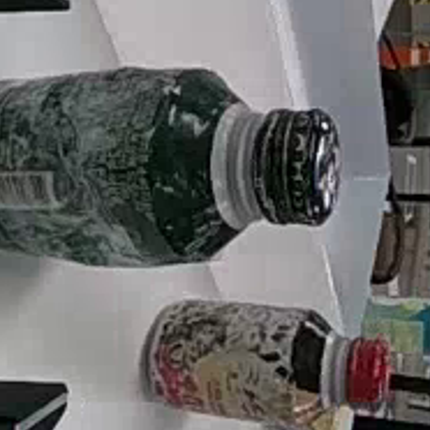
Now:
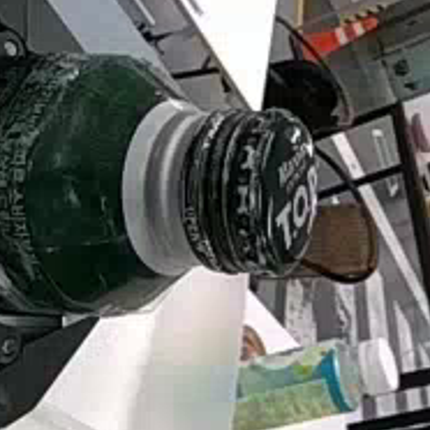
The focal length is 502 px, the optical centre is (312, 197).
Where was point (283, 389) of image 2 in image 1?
[388, 320]
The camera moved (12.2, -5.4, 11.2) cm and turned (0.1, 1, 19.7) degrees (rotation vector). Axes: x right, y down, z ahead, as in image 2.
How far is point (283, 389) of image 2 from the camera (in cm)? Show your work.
In image 1: (388, 320)
Lens distortion: small
With the camera's turn undone = (388, 320) rotated by (-0.1, -1, -19.7) degrees = (416, 289)
Shift in x = 416 - 283 = 133 px
Pixels from centre = 416 - 312 = 104 px
Depth = (focal length * move right - pixels from centre * move ahead) / shift = (502 * 12.2 - 104 * 11.2) / 133 = (6124.4 - 1164.8) / 133 = 4959.6 / 133 = 37.3 cm
